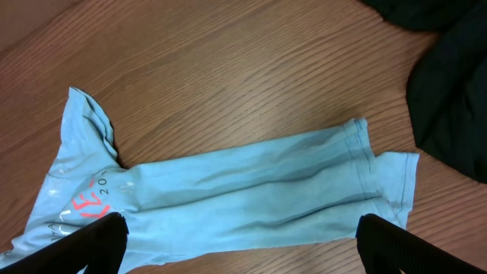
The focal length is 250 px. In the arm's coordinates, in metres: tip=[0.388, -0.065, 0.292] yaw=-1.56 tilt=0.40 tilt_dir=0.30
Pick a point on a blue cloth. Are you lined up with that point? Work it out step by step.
Blue cloth: pixel (279, 192)
Where the gripper would land: (264, 149)
Offset right in the picture: about 0.025 m
Offset up in the picture: about -0.070 m
Picture right, in the arm's axes = (cos(yaw), sin(yaw)) = (cos(-1.56), sin(-1.56)) = (0.011, -1.000)
Picture up, in the arm's axes = (-sin(yaw), cos(yaw)) = (1.000, 0.011)
Move = offset right * picture right + offset up * picture up = 0.025 * (0.011, -1.000) + (-0.070) * (1.000, 0.011) = (-0.070, -0.026) m
New position = tip + move = (0.388, -0.065) + (-0.070, -0.026) = (0.318, -0.091) m
Length of the move = sqrt((-0.070)^2 + (-0.026)^2) = 0.075 m
Lined up (within 0.02 m)? 0.075 >= 0.02, so no
